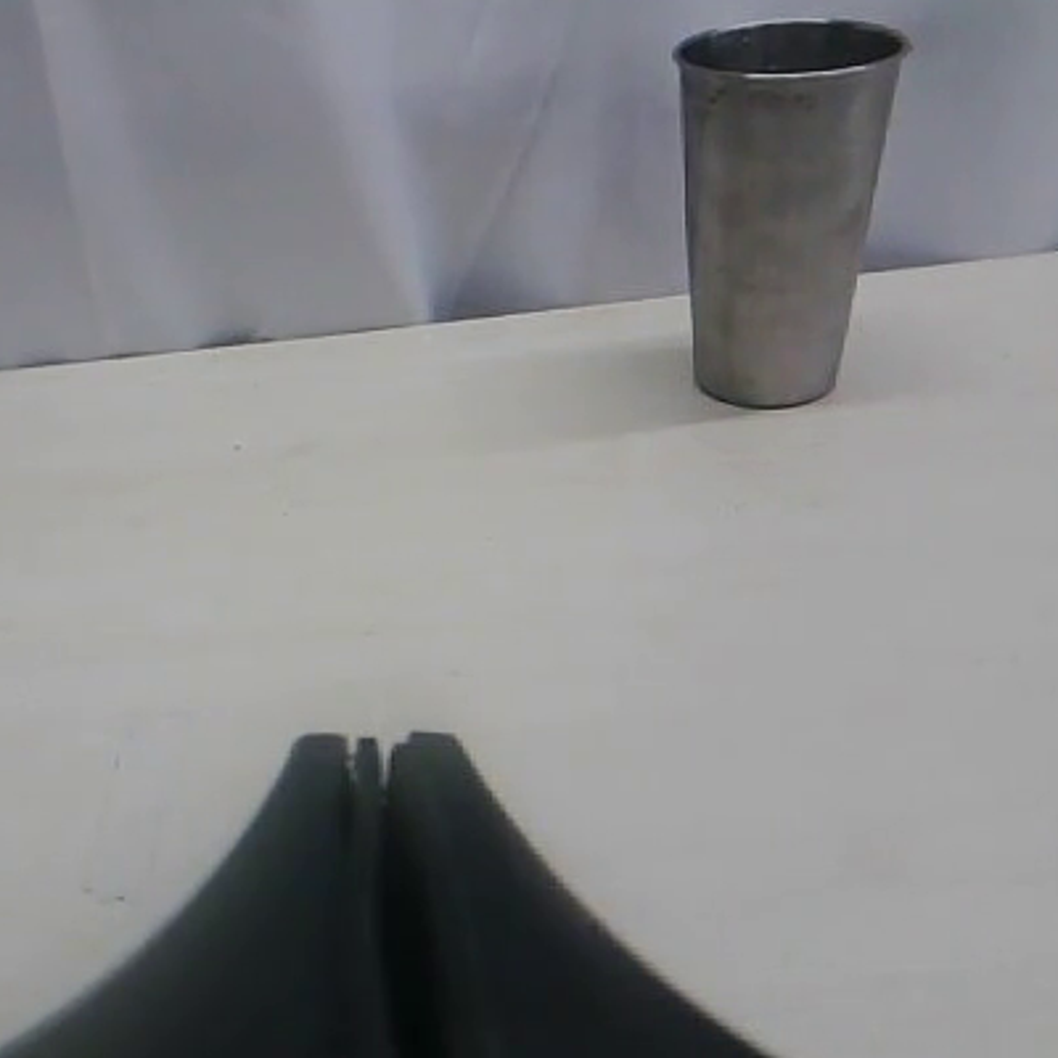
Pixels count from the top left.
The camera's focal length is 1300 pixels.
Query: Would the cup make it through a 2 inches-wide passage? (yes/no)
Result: No
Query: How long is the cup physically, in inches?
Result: 6.2 inches
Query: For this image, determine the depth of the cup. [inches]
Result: 20.2 inches
